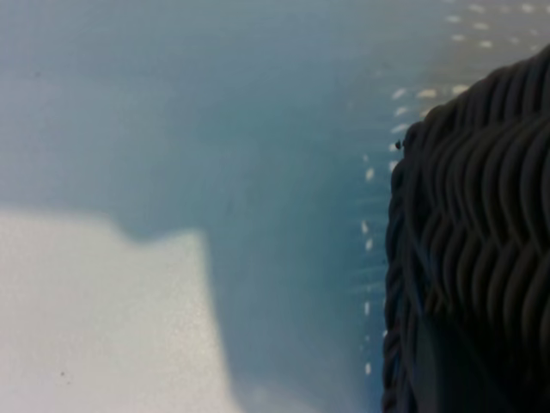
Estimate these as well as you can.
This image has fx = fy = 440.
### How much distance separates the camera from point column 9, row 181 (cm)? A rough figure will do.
~13 centimetres

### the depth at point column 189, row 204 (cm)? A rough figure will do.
~15 centimetres

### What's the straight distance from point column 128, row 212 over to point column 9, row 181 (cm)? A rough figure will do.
~3 centimetres

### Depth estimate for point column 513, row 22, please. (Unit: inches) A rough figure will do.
~7 inches

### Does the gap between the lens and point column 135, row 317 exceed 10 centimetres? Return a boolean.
True

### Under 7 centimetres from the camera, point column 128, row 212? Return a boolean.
False

